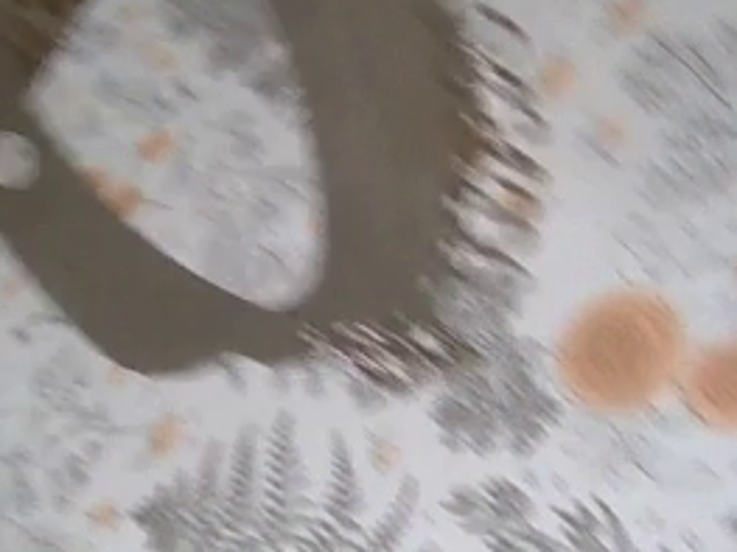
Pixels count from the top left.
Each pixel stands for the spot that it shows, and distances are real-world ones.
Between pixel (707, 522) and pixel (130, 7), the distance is 51.7 centimetres.
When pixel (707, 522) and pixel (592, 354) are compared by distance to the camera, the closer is pixel (707, 522).
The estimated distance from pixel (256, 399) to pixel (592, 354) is 15.1 centimetres.
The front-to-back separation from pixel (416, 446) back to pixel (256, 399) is 6.2 centimetres.
